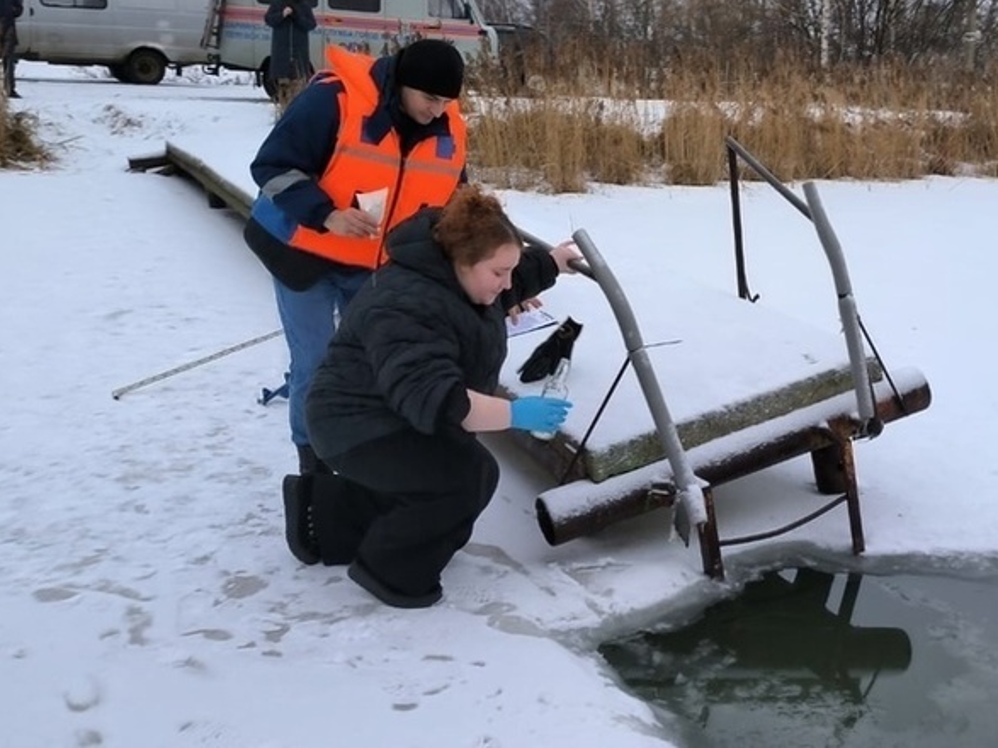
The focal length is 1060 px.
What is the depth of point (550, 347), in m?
3.439
